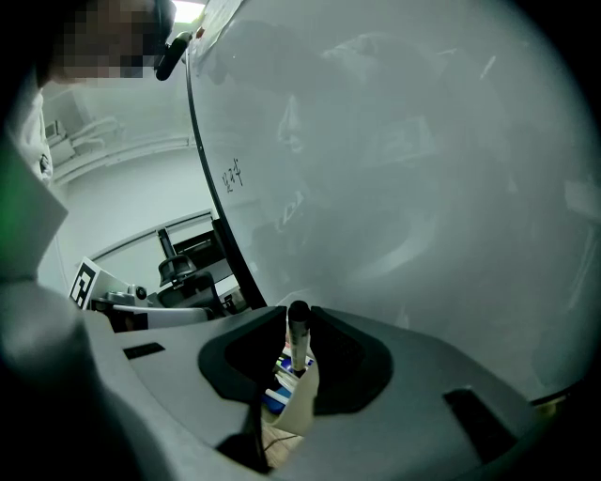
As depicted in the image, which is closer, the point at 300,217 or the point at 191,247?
the point at 300,217

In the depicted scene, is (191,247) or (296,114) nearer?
(296,114)

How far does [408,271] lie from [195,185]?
8.314 ft

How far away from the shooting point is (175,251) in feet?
5.333

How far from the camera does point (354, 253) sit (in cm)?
8.3

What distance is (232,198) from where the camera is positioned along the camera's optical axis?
0.157 m

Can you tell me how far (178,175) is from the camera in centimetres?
161.8

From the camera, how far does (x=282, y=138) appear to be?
0.085 metres

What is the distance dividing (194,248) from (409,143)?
2425 mm

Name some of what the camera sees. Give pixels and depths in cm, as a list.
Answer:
- dark-capped marker (298, 335): 9.9 cm

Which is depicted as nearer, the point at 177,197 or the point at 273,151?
the point at 273,151

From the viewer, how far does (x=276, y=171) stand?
9.9 centimetres

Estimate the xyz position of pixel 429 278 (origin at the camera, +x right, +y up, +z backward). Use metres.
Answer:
(0.067, -0.021, -0.057)

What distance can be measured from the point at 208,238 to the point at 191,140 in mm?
1491

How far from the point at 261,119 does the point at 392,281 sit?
0.144 metres

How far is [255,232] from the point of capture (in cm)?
14.8

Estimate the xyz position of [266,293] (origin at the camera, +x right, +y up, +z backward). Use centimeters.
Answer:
(-4.9, -7.8, -19.2)

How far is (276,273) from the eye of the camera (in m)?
0.152
